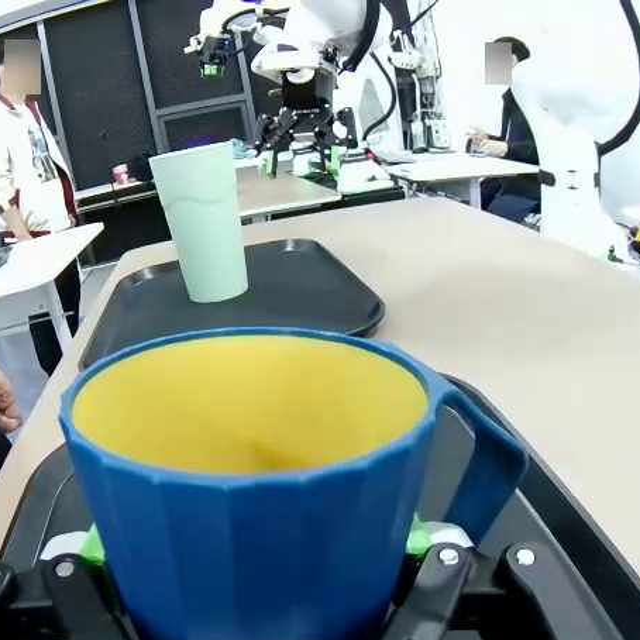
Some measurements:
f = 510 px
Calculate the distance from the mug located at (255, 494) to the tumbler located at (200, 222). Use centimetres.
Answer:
45.1 centimetres
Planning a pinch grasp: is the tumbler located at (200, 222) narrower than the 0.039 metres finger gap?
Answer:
no
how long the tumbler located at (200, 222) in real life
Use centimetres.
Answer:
16.0 centimetres
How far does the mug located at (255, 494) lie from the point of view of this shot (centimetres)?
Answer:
6.9 centimetres
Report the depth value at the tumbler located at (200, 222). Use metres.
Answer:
0.492 metres
